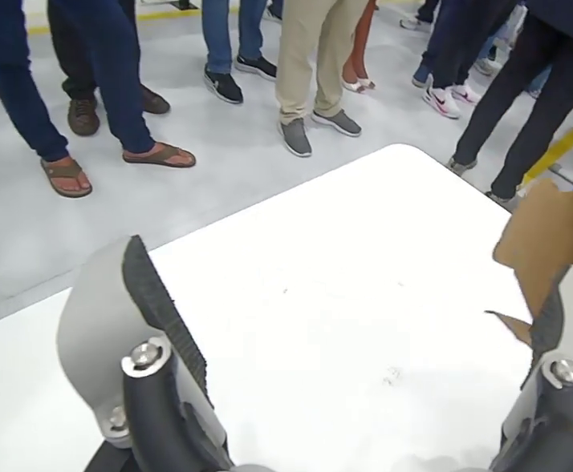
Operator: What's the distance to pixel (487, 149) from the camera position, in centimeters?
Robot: Estimated at 214.4 cm.
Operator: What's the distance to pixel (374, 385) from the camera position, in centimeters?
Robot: Estimated at 41.6 cm.
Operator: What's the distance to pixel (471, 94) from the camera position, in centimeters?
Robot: Estimated at 249.8 cm.
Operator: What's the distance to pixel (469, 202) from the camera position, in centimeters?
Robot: Estimated at 65.1 cm.
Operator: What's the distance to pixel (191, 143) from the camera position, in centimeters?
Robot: Estimated at 184.1 cm.
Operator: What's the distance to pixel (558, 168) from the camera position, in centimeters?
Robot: Estimated at 209.2 cm.
